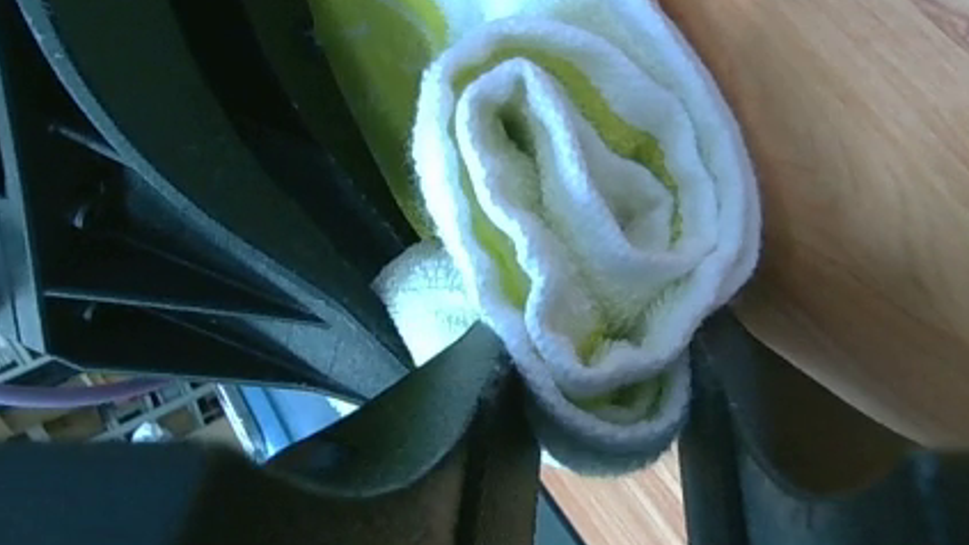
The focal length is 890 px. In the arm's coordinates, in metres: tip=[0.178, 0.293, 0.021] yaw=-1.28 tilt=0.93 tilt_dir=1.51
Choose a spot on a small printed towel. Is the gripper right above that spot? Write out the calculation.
Small printed towel: at (548, 129)
Where the gripper would land: (657, 269)
Error right in the image ≈ 0.006 m (measured in the arm's xy plane; from this camera angle, the point appears left of the landing spot)
Error up in the image ≈ 0.040 m
Image right, in the arm's axes = (cos(yaw), sin(yaw)) = (cos(-1.28), sin(-1.28)) = (0.287, -0.958)
Image up, in the arm's axes = (-sin(yaw), cos(yaw)) = (0.958, 0.287)
Move = error right × image right + error up × image up = 0.006 × (0.287, -0.958) + 0.040 × (0.958, 0.287) = (0.040, 0.006) m
Goal = tip + move = (0.178, 0.293) + (0.040, 0.006) = (0.218, 0.299) m
Length of the move = √(0.040² + 0.006²) = 0.040 m
Lined up (within 0.02 m)? 0.040 ≥ 0.02, so no
